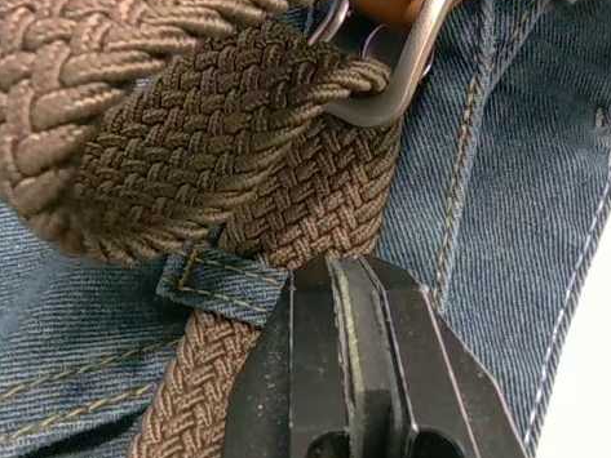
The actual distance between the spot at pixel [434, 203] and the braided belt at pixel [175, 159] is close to 0.05 m.
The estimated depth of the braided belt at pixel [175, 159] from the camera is 0.08 m.
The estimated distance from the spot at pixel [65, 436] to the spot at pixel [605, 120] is 0.13 m.
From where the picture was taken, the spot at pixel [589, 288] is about 0.11 m away.
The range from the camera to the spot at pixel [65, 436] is 0.09 m.
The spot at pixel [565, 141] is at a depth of 0.11 m.
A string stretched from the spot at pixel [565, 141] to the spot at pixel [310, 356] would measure 0.08 m.
